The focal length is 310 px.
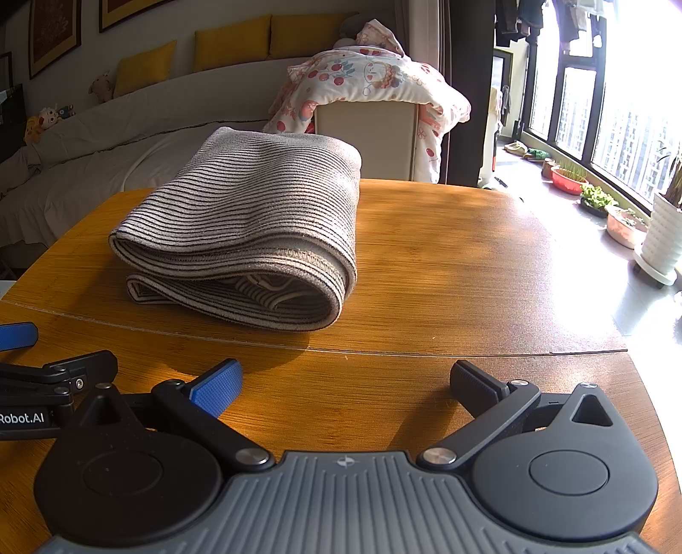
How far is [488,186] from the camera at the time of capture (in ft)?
5.013

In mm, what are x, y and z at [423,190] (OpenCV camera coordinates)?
(90, -112, 345)

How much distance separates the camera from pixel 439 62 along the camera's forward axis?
0.791 meters

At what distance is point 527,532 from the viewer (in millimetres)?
34

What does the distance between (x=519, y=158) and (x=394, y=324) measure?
323.4 cm

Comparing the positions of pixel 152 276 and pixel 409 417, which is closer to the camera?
pixel 409 417

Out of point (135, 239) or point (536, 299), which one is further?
point (536, 299)

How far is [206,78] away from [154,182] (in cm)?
77.0

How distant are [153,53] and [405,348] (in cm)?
189.7

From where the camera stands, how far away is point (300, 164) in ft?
0.671

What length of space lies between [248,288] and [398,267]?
107mm

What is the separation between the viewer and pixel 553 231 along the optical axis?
56.94 inches

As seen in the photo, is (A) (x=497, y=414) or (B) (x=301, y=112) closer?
(A) (x=497, y=414)

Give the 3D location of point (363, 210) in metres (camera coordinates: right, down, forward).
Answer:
(0.018, -0.075, 0.301)

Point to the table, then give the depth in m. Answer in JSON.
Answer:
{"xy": [448, 273], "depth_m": 0.222}

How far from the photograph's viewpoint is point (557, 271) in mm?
226

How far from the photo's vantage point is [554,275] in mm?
222

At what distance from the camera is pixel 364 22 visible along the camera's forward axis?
36.27 inches
